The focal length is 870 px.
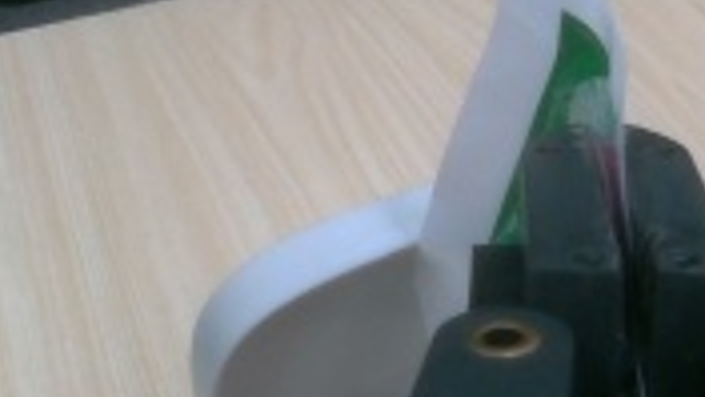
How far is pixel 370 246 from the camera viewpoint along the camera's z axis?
0.14 m

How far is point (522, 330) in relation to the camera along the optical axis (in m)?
0.07

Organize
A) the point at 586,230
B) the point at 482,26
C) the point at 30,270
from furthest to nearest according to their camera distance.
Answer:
the point at 482,26 → the point at 30,270 → the point at 586,230

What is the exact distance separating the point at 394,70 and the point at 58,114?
154 millimetres

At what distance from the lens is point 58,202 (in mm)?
386

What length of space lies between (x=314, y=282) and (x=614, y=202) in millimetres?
58

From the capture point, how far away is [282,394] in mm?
149

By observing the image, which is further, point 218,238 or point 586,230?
point 218,238

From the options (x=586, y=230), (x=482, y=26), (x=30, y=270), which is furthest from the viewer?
(x=482, y=26)

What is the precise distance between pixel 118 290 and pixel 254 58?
14.2 cm

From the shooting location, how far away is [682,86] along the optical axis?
0.42 metres

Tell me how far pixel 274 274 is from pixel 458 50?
1.075 feet

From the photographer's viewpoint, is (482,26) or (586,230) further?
(482,26)

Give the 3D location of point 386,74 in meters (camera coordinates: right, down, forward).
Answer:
(0.018, -0.062, 0.434)

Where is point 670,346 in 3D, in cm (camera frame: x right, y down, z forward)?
(2.8, 1.3, 7.4)

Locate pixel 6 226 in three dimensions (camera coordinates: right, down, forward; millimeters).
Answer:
(-135, 10, 379)

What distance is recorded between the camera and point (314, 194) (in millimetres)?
383

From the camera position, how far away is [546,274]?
7.8 centimetres

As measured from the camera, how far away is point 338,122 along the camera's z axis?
0.41 m

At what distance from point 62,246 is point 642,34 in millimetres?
302

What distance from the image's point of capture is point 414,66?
1.434 feet

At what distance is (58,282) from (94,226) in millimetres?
28
